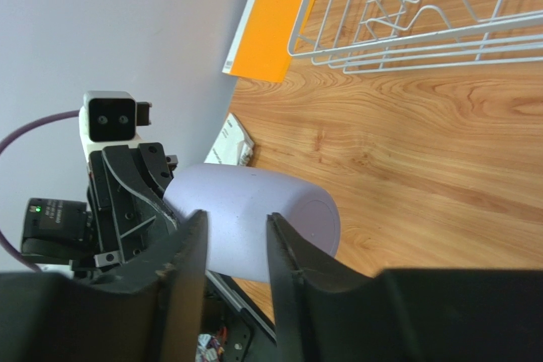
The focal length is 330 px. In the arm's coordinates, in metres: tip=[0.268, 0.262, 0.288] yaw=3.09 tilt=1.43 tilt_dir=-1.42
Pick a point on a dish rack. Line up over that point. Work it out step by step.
Dish rack: at (497, 29)
Spot straight below the gripper: (479, 274)
Gap right in the image ≈ 0.087 m
Gap up in the image ≈ 0.223 m
Image right, in the arm's axes = (cos(yaw), sin(yaw)) = (cos(3.09), sin(3.09)) = (-0.999, 0.052)
Image up, in the arm's axes = (-sin(yaw), cos(yaw)) = (-0.052, -0.999)
Move = gap right × image right + gap up × image up = 0.087 × (-0.999, 0.052) + 0.223 × (-0.052, -0.999) = (-0.099, -0.218) m
Goal = tip + move = (0.268, 0.262) + (-0.099, -0.218) = (0.169, 0.044) m
Distance to move = √((-0.099)² + (-0.218)²) = 0.239 m
Lined up to begin with (within 0.02 m)? 0.239 ≥ 0.02, so no
